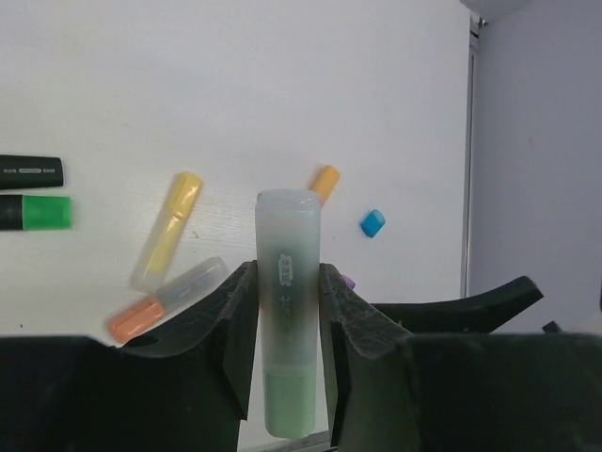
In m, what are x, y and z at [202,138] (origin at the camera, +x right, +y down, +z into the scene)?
(-0.103, -0.094, 0.374)

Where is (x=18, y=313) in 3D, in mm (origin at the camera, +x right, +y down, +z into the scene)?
(-223, 64, 285)

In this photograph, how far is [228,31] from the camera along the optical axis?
1.290 ft

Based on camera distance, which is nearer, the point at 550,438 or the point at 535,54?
the point at 550,438

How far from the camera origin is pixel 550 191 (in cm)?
58.6

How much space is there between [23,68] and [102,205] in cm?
12.1

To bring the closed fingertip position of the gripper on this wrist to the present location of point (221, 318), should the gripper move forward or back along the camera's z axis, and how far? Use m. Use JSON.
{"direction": "back", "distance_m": 0.059}

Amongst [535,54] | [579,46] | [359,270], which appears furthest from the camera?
[535,54]

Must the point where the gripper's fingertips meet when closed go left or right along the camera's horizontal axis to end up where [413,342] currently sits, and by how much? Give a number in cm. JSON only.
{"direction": "right", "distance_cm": 1.6}

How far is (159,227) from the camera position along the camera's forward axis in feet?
1.14

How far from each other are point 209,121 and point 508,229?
0.53 meters

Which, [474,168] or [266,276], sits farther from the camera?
[474,168]

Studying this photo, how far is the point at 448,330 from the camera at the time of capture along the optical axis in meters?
0.27

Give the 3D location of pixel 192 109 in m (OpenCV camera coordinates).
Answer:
(-0.112, -0.122, 0.369)

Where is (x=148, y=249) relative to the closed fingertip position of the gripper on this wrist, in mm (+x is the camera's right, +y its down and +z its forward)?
(-139, 0, 192)

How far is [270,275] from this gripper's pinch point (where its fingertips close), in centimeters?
1.1

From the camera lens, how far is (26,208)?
278mm

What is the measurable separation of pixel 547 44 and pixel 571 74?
0.07 meters

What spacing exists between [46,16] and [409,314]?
377 millimetres

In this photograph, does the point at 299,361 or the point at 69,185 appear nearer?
the point at 299,361

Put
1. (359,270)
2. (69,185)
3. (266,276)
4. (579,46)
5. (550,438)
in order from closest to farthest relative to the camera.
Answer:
(550,438) < (266,276) < (69,185) < (359,270) < (579,46)

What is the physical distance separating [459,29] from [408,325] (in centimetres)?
59.8

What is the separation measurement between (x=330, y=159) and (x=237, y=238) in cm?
16.3

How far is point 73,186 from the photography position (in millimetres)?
309

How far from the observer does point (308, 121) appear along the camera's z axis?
0.45 meters

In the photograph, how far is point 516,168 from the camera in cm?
63.2

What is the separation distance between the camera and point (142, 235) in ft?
1.11
